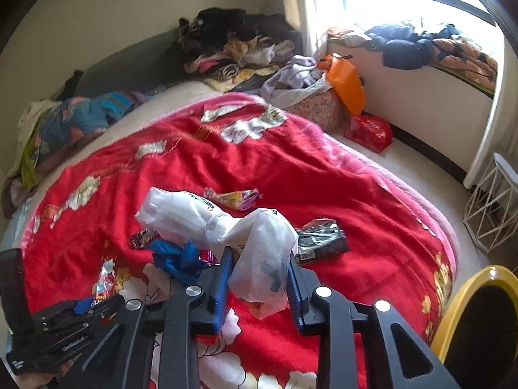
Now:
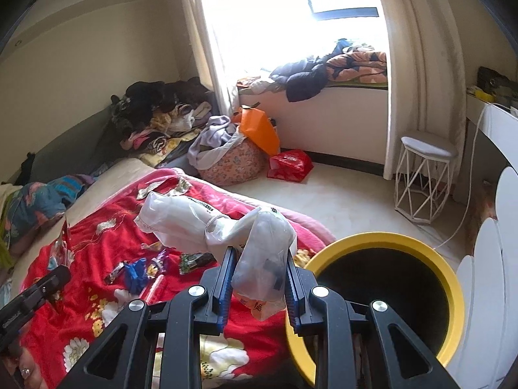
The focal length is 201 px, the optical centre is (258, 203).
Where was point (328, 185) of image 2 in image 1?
[406, 167]
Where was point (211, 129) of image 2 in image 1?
[294, 68]
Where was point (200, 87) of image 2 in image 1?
[284, 25]
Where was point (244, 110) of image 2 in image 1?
[335, 58]
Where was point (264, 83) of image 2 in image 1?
[359, 38]
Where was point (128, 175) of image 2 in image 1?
[190, 97]
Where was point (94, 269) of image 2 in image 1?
[119, 212]
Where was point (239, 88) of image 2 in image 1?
[329, 36]
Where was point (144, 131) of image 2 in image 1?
[214, 56]
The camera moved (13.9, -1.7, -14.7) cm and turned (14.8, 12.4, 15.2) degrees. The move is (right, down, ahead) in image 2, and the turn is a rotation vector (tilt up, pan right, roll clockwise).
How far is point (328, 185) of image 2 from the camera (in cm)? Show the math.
Match in image 1: (406, 167)
Lens distortion: too large to triangulate
Estimated depth ≈ 135.6 cm
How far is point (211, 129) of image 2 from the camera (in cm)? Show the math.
Match in image 1: (294, 68)
Lens distortion: too large to triangulate
Estimated depth ≈ 145.8 cm
